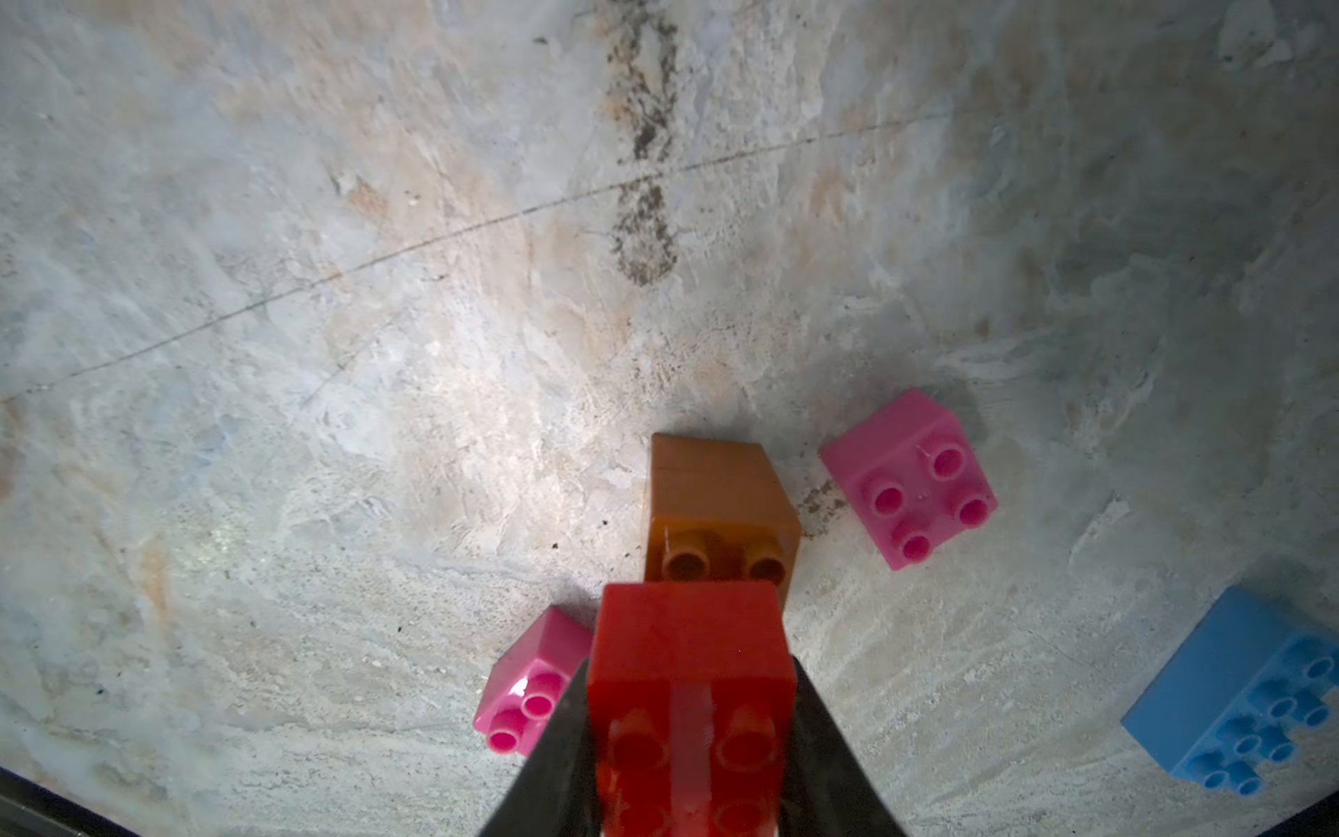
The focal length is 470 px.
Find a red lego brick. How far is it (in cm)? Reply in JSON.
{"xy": [690, 678], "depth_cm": 7.1}
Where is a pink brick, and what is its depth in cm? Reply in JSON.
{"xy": [904, 469], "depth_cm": 11.8}
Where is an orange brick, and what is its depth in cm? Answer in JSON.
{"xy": [722, 527], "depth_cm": 10.1}
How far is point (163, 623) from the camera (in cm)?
13.7
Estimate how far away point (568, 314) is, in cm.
11.6
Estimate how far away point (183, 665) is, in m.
0.142
